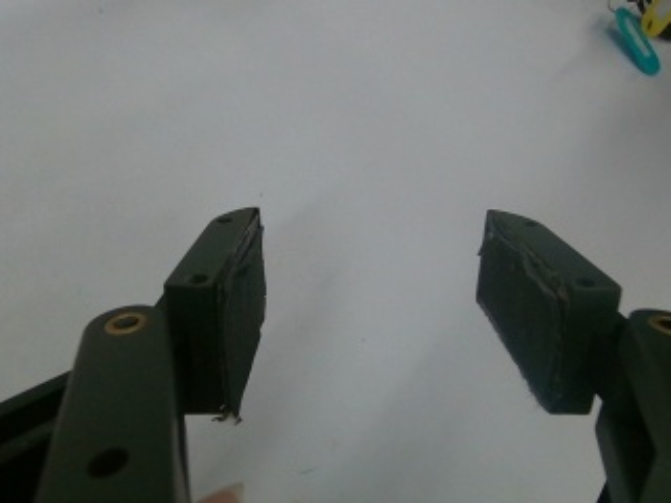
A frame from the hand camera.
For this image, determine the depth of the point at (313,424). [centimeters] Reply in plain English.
The camera sees the point at (313,424) at a depth of 14.6 cm.
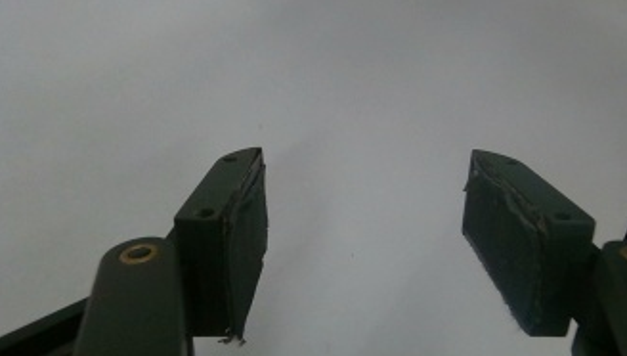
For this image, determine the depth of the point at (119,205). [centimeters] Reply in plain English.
The camera sees the point at (119,205) at a depth of 15.1 cm.
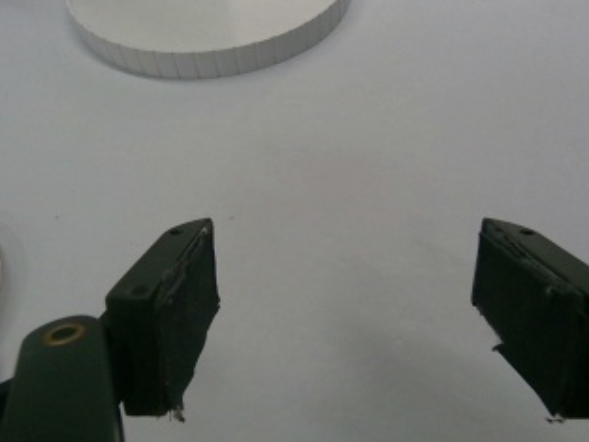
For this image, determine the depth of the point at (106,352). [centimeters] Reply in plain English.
The camera sees the point at (106,352) at a depth of 6.3 cm.
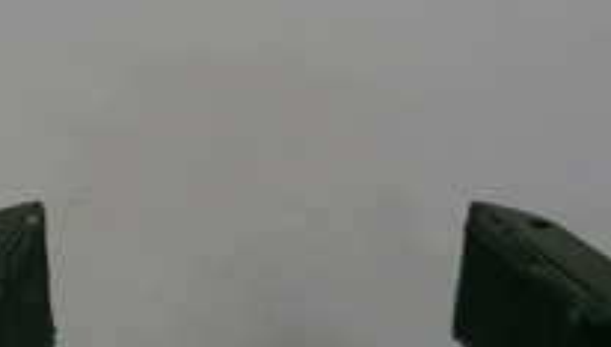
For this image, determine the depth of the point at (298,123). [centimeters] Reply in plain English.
The camera sees the point at (298,123) at a depth of 16.8 cm.
